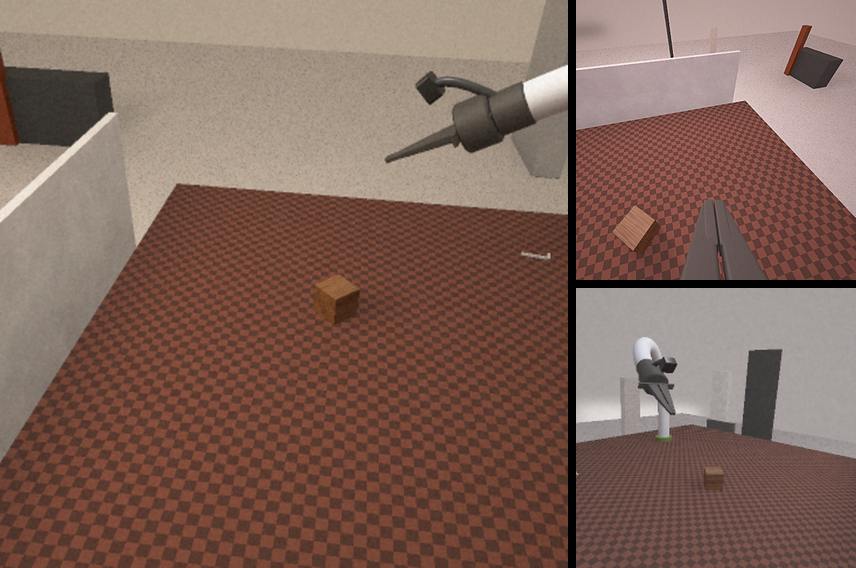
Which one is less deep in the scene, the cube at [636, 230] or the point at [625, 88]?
Between the cube at [636, 230] and the point at [625, 88], the one more in the foreground is the cube at [636, 230].

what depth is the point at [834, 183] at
Looking through the camera, the point at [834, 183] is about 114.5 cm away.

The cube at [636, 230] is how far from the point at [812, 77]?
Between the point at [812, 77] and the cube at [636, 230], the distance is 255.4 cm.

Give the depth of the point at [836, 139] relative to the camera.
Looking through the camera, the point at [836, 139] is about 146.9 cm away.

